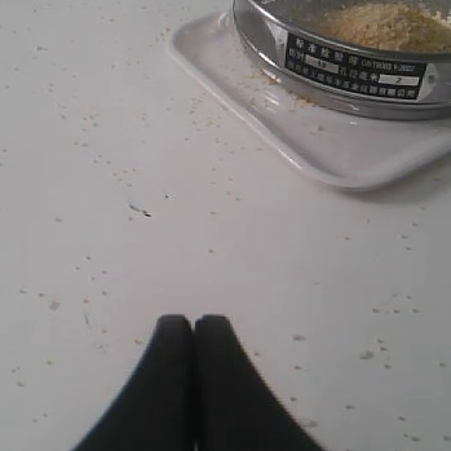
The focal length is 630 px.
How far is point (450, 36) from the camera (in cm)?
39.1
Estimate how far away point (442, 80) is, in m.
0.331
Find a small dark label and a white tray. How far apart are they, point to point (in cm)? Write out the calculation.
Small dark label: at (335, 69), depth ≈ 34.3 cm
White tray: at (344, 150), depth ≈ 34.5 cm
Offset in the image plane ≈ 4.4 cm
Depth offset = 34.5 − 34.3 = 0.2 cm
Total distance = √(offset in the image plane² + depth offset²) = √(4.4² + 0.2²) = 4.4 cm
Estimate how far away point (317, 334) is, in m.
0.261
